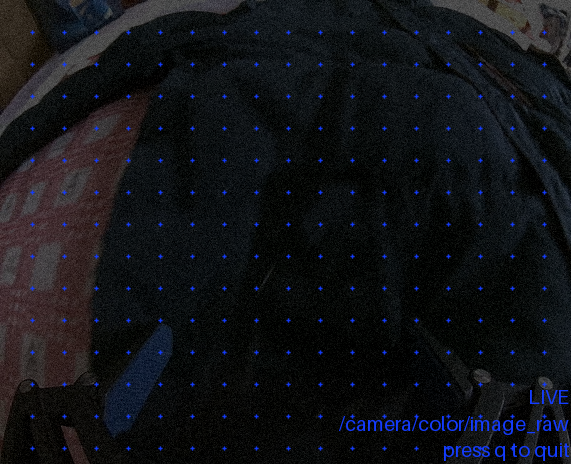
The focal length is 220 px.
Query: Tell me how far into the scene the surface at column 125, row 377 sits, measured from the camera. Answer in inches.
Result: Roughly 2.2 inches.
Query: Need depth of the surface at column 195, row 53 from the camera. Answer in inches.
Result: 5.8 inches.
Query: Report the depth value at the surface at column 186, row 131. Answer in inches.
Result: 4.5 inches.
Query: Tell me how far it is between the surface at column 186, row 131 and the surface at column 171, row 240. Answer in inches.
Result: Best guess: 2.5 inches.
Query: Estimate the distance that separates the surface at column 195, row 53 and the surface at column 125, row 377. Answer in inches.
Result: approx 9.2 inches
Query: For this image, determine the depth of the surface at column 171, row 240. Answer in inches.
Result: It's 3.9 inches away.
